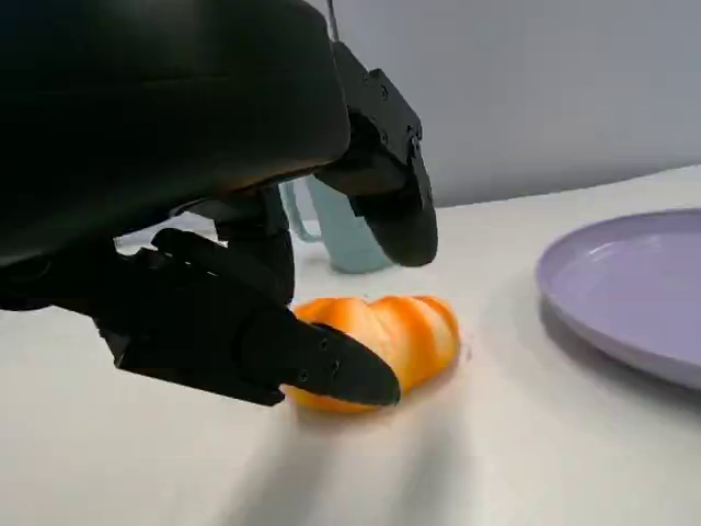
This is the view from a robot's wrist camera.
farther one between the surface at 99,446 and the surface at 95,501 ... the surface at 99,446
depth at the surface at 177,449 ... 9 in
dist the roll at 411,334 to the surface at 95,501 ... 7 in
the roll at 411,334 or the surface at 592,249 in front ... the roll at 411,334
distance camera to the surface at 218,488 ... 8 in
range the surface at 592,249 to the surface at 218,488 ... 11 in
sensor-to-surface at 163,444 distance ... 9 in
